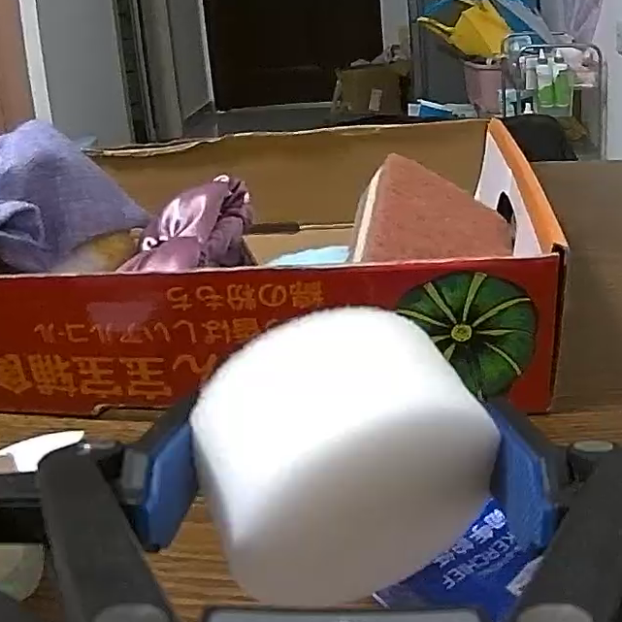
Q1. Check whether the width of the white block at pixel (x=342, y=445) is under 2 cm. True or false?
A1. False

